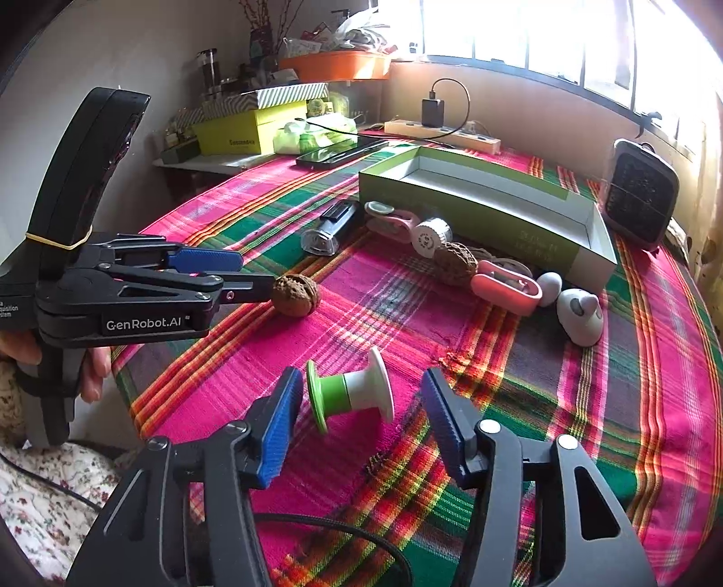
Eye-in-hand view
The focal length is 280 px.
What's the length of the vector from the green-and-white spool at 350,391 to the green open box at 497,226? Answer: 170 millimetres.
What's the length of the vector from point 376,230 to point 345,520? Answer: 204 millimetres.
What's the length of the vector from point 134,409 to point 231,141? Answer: 571 millimetres.
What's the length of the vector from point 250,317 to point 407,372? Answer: 102 millimetres.
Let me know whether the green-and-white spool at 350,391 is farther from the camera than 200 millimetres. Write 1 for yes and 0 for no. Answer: 0
